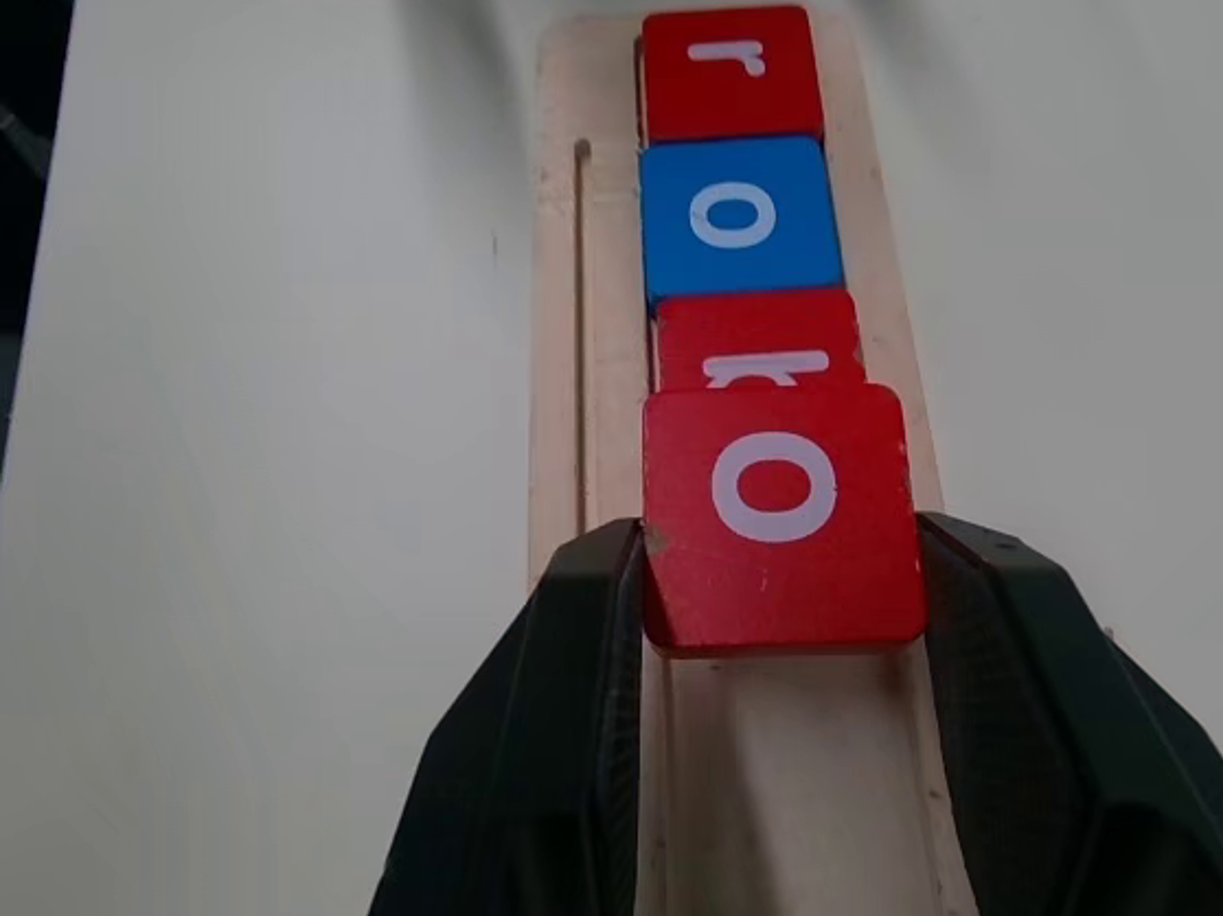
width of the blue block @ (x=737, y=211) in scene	0.028 m
